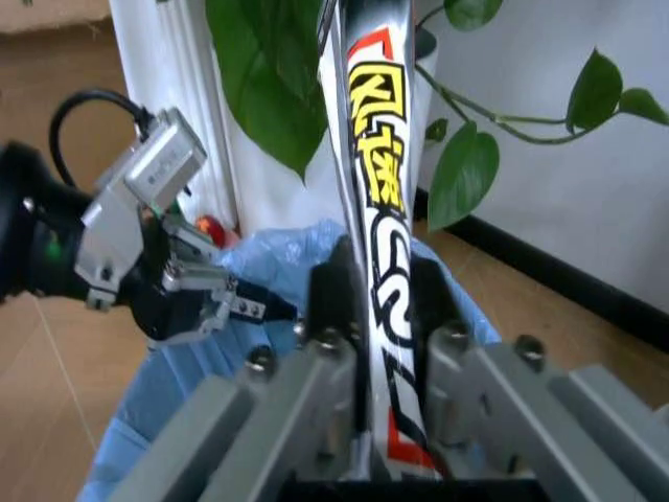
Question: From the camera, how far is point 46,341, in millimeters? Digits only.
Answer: 701

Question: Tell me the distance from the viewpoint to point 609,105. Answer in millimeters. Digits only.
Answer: 351

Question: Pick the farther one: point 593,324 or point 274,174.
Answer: point 593,324

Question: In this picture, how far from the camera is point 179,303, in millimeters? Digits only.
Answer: 207

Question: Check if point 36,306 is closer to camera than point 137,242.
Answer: no

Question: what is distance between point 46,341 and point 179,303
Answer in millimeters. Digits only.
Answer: 714

